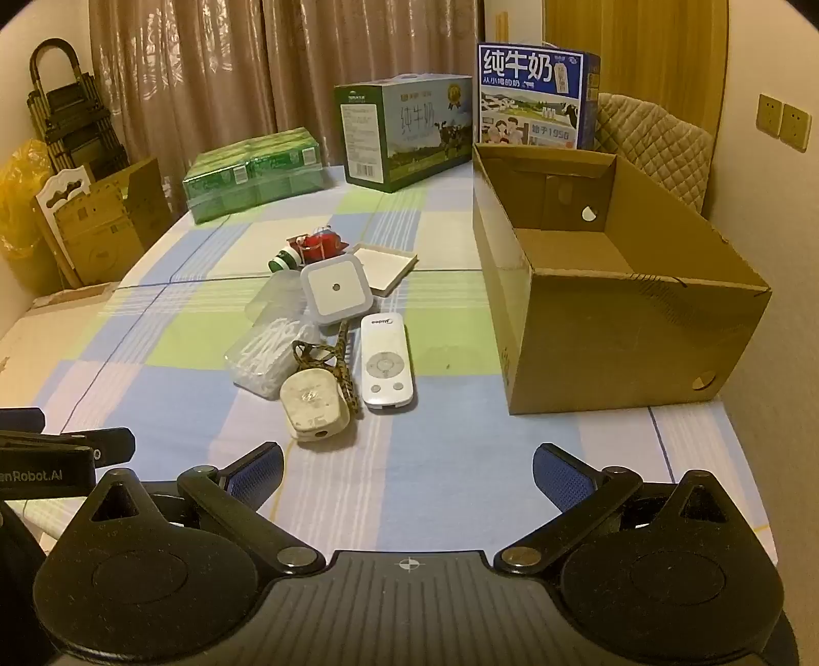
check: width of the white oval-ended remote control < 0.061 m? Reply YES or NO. YES.
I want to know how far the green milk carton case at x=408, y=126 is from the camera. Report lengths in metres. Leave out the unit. 0.590
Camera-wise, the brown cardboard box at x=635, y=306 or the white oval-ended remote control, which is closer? brown cardboard box
